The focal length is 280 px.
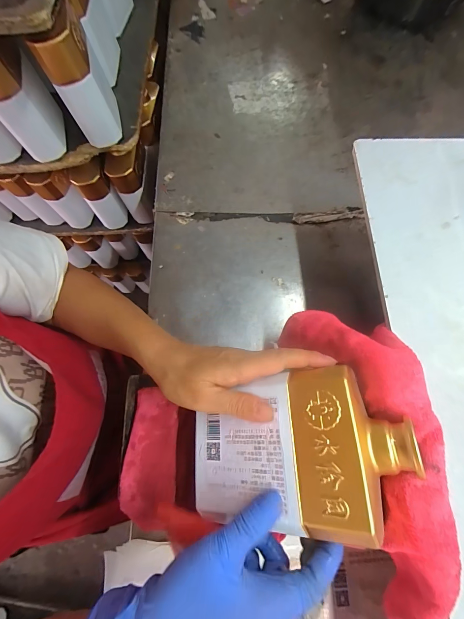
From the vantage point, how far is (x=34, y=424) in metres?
0.285

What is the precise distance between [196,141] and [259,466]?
0.494 meters

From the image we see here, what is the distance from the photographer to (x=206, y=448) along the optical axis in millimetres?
235

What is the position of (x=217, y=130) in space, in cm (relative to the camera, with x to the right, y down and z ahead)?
(-2.6, -31.4, 48.8)

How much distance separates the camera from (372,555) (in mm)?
286

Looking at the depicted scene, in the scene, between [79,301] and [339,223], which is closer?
[79,301]

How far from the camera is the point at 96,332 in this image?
0.307 m

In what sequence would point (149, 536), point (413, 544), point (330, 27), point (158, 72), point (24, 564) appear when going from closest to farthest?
point (413, 544) < point (149, 536) < point (330, 27) < point (158, 72) < point (24, 564)

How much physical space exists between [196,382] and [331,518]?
126 millimetres

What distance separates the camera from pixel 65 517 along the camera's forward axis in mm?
369

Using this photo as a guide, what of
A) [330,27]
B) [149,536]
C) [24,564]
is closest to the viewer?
[149,536]

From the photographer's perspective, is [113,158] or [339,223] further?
[113,158]

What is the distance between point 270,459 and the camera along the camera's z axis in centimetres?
20.5

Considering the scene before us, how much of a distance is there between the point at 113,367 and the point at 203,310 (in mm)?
179

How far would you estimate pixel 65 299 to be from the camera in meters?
0.317

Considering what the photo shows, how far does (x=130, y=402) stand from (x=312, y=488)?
0.649 feet

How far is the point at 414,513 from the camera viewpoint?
0.177 metres

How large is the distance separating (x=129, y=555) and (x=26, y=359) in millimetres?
216

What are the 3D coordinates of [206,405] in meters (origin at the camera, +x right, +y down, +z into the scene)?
(-0.020, 0.075, 0.218)

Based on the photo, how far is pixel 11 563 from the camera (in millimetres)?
820

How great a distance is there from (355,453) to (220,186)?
40.5cm

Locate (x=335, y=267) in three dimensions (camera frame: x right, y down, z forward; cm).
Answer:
(15.1, -6.1, 40.3)

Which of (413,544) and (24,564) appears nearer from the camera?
(413,544)
